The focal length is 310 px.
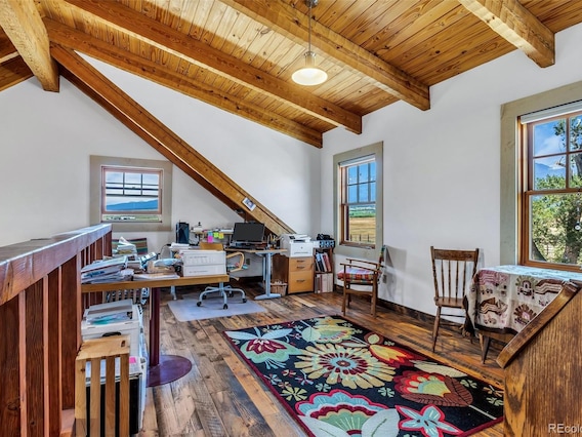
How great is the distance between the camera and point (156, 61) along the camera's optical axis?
4079 millimetres

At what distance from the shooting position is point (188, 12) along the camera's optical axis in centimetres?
301

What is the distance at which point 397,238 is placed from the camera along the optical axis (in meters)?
4.11

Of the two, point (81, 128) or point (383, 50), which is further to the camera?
point (81, 128)

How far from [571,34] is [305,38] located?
213 cm

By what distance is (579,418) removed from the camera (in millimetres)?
619

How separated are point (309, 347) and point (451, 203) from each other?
2.14 metres

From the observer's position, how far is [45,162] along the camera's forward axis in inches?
181

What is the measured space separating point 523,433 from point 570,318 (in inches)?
11.7

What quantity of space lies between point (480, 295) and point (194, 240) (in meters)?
4.18

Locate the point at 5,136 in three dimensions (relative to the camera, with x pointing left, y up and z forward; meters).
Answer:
(4.05, 1.16, 4.42)

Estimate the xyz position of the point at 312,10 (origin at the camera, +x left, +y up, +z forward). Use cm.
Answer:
(-18, 179, 272)

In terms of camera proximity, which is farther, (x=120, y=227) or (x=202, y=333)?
(x=120, y=227)

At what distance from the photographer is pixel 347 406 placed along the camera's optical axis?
6.71 feet

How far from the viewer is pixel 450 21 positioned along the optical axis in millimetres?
2663

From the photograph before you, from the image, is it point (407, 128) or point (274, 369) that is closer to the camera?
point (274, 369)

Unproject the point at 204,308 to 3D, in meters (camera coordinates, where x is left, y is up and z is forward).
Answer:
(1.16, -1.20, 4.21)

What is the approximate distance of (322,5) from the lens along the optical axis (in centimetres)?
266

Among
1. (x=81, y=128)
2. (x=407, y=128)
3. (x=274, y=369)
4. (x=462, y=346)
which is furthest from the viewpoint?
(x=81, y=128)

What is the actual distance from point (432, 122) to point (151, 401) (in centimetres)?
380

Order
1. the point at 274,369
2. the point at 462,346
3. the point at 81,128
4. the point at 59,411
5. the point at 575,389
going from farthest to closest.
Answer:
1. the point at 81,128
2. the point at 462,346
3. the point at 274,369
4. the point at 59,411
5. the point at 575,389

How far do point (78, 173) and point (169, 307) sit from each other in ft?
8.21

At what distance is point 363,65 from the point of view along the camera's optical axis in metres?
3.15
